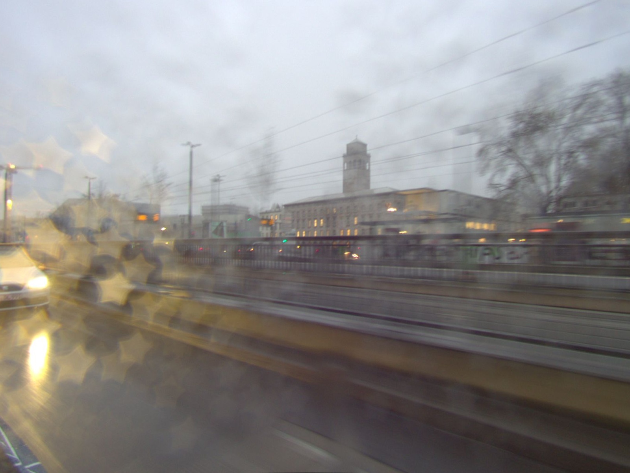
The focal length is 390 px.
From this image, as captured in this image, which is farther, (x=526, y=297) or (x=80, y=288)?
(x=80, y=288)

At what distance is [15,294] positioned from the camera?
28.8ft

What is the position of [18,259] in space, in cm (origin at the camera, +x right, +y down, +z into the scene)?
(-716, 54, 945)

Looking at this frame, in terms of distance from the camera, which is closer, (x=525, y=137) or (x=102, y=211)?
(x=525, y=137)

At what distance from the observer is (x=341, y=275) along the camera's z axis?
14.1 metres

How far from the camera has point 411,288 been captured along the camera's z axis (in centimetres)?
1034

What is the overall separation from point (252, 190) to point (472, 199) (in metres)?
43.2

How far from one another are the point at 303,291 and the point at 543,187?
53.8 meters

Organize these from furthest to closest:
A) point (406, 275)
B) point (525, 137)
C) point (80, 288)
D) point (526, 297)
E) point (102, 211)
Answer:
point (102, 211) → point (406, 275) → point (80, 288) → point (525, 137) → point (526, 297)

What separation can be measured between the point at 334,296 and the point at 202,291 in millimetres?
7574

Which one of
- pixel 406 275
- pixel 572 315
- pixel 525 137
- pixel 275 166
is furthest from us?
pixel 275 166

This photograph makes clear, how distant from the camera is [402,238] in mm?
28481

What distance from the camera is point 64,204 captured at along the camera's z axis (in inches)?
1462

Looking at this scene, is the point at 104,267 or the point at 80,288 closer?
the point at 104,267

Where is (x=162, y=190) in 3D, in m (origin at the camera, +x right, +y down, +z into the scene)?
(-9.11, -2.67, 23.44)

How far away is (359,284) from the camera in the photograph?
37.5 feet

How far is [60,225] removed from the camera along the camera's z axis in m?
37.0

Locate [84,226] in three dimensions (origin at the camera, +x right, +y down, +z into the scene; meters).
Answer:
(-25.53, -1.04, 43.33)

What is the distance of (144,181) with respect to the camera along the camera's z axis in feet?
75.1

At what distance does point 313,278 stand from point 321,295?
0.65 m

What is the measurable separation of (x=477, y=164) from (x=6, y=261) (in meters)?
51.7

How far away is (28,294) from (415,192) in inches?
1834

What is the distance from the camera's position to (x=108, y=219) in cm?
3249
